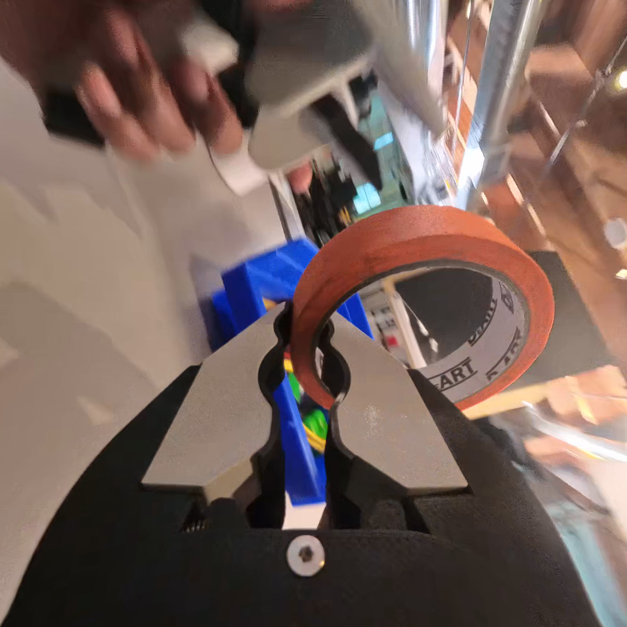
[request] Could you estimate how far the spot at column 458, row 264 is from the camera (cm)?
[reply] 10.4
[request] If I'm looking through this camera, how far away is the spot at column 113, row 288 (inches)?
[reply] 7.7
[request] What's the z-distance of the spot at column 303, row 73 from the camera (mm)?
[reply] 125
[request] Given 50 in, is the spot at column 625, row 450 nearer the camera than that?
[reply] no
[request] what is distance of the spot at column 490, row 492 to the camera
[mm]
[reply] 62
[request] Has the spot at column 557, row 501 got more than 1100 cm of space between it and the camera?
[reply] no
